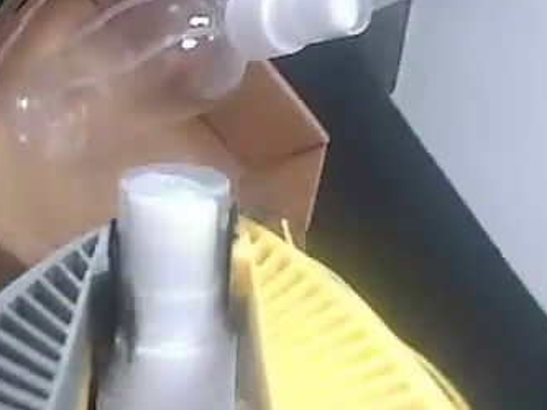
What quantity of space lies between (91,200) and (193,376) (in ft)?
0.658

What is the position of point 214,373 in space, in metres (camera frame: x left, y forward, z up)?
(0.010, 0.127, -0.028)

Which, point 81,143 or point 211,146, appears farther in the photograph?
point 211,146

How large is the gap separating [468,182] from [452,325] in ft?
0.814

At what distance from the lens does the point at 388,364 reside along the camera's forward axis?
98 mm

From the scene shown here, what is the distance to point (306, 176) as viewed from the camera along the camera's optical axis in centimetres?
37.3

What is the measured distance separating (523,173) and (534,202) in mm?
30

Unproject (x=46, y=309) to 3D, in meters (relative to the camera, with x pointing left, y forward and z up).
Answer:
(0.034, 0.111, -0.016)

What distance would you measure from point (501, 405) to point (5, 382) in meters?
0.542

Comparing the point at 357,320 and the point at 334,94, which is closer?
the point at 357,320

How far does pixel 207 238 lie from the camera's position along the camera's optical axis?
122 mm

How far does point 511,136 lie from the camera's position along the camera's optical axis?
28.79 inches

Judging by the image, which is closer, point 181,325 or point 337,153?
point 181,325

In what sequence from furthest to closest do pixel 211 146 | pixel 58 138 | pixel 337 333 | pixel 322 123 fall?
pixel 322 123 → pixel 211 146 → pixel 58 138 → pixel 337 333

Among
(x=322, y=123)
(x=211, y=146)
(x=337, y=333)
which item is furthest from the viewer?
(x=322, y=123)

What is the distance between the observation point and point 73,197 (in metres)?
0.306

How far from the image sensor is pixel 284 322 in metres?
0.109

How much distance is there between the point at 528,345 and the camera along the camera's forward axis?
650 mm

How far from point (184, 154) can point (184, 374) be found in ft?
0.815

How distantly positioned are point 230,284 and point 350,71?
0.423 meters

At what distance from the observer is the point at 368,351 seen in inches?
3.97

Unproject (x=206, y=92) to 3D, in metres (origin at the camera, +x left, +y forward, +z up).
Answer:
(0.025, 0.275, 0.042)

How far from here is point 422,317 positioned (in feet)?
1.709
